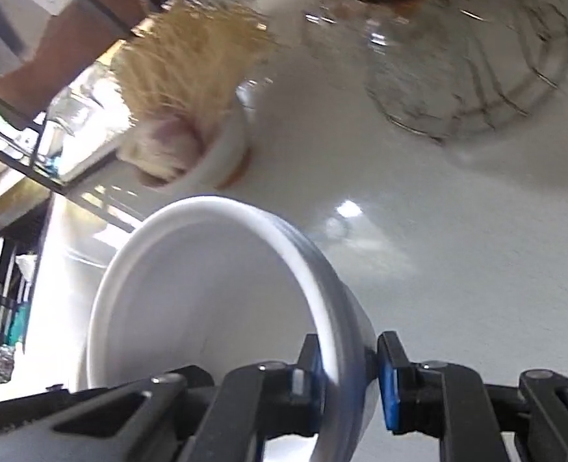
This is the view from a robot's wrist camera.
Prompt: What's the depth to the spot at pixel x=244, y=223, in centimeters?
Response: 14.2 cm.

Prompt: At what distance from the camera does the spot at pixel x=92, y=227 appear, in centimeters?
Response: 55.9 cm.

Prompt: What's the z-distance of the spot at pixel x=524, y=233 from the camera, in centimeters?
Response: 26.4 cm.

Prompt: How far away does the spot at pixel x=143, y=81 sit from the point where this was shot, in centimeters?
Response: 39.7 cm.

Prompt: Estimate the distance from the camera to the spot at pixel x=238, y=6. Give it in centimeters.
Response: 37.9 cm.

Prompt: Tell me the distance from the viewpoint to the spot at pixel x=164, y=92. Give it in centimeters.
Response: 38.8 cm.

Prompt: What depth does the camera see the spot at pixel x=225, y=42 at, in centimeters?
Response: 35.6 cm.

